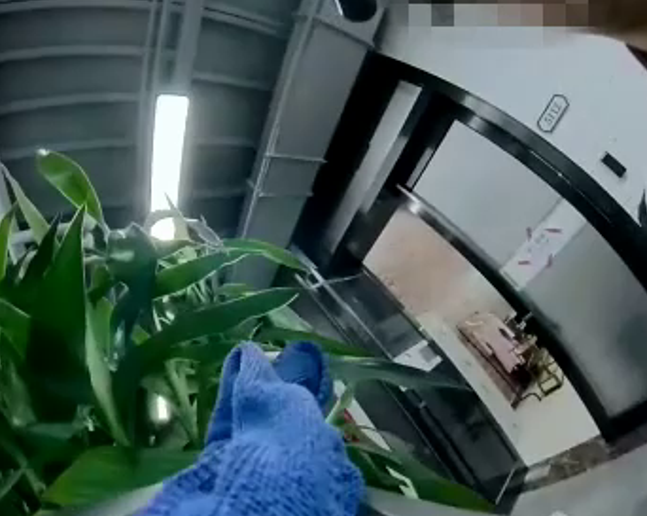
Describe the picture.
A blue knitted glove or cloth-like covering reaches among green leaves, with a lit ceiling lamp above and a dark-framed glass doorway to the right, all seen at a tilt.

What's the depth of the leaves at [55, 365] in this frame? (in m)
around 0.15 m

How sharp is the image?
Somewhat soft and slightly blurry

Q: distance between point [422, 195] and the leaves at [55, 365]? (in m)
around 2.74 m

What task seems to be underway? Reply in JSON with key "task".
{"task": "tending or handling a leafy plant"}

